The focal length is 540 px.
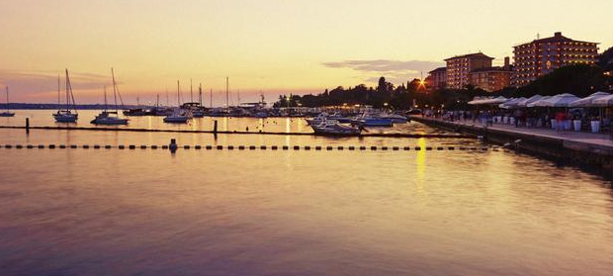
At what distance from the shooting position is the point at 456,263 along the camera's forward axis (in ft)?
37.8

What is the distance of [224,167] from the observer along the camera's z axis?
95.9 feet

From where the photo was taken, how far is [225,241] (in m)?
13.3

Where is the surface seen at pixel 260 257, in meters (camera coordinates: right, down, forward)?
(-1.01, 2.64, 11.97)

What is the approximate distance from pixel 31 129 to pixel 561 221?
235ft

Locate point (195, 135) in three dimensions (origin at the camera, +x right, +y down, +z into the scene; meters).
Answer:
(-12.38, -0.33, 60.42)

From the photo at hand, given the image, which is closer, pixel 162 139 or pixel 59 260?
pixel 59 260

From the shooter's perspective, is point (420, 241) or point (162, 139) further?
point (162, 139)

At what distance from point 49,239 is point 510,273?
10.7 metres

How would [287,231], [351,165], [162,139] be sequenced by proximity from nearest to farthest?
[287,231] < [351,165] < [162,139]

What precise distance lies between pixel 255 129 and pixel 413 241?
6532 centimetres

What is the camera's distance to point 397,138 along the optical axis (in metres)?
51.7

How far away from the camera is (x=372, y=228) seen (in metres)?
14.8

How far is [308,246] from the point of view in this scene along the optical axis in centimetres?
1288

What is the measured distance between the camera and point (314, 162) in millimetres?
31580

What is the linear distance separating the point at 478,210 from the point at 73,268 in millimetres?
11991

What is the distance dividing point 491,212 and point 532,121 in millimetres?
33403

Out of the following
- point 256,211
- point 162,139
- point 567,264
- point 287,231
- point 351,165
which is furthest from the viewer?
point 162,139

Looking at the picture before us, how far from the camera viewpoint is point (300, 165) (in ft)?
98.8

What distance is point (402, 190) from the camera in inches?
848

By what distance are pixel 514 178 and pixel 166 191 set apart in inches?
606

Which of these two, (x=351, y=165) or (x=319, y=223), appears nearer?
(x=319, y=223)

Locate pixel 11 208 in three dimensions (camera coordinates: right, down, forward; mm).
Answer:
(-9679, 2302, 17705)
